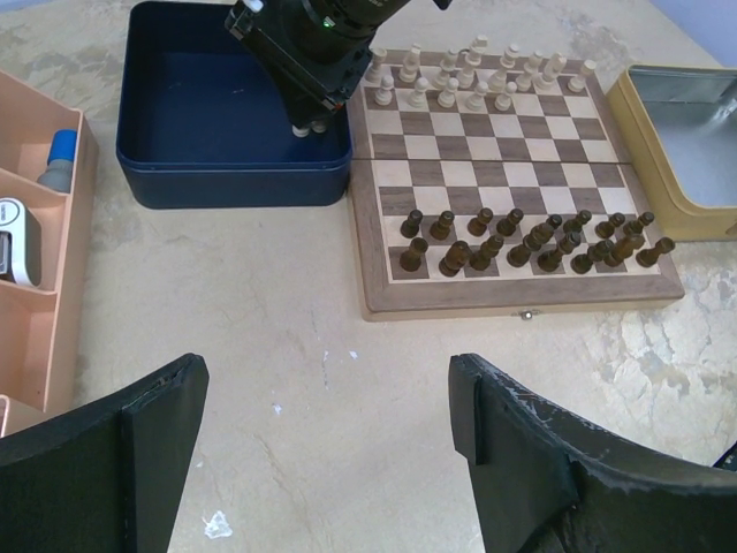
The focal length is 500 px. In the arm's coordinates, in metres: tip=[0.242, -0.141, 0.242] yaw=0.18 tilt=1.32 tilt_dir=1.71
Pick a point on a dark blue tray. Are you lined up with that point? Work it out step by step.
Dark blue tray: at (211, 152)
Where the gripper would land if it went straight down: (301, 467)
Offset right in the picture ~ -0.096 m
Offset up in the picture ~ 0.265 m
Picture right, in the arm's axes = (cos(yaw), sin(yaw)) = (cos(0.18), sin(0.18)) = (0.984, 0.179)
Picture up, in the arm's axes = (-sin(yaw), cos(yaw)) = (-0.179, 0.984)
Move = offset right * picture right + offset up * picture up = -0.096 * (0.984, 0.179) + 0.265 * (-0.179, 0.984) = (-0.142, 0.244) m
Goal = tip + move = (0.242, -0.141) + (-0.142, 0.244) = (0.100, 0.103) m
Length of the move = sqrt((-0.142)**2 + 0.244**2) = 0.282 m
Lined up (within 0.02 m)? 0.282 >= 0.02, so no
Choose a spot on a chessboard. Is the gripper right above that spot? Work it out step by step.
Chessboard: at (533, 158)
Where the gripper would land if it went straight down: (301, 467)
Offset right in the picture ~ 0.206 m
Offset up in the picture ~ 0.278 m
Picture right, in the arm's axes = (cos(yaw), sin(yaw)) = (cos(0.18), sin(0.18)) = (0.984, 0.179)
Picture up, in the arm's axes = (-sin(yaw), cos(yaw)) = (-0.179, 0.984)
Move = offset right * picture right + offset up * picture up = 0.206 * (0.984, 0.179) + 0.278 * (-0.179, 0.984) = (0.153, 0.310) m
Goal = tip + move = (0.242, -0.141) + (0.153, 0.310) = (0.395, 0.169) m
Length of the move = sqrt(0.153**2 + 0.310**2) = 0.346 m
Lined up (within 0.02 m)? 0.346 >= 0.02, so no
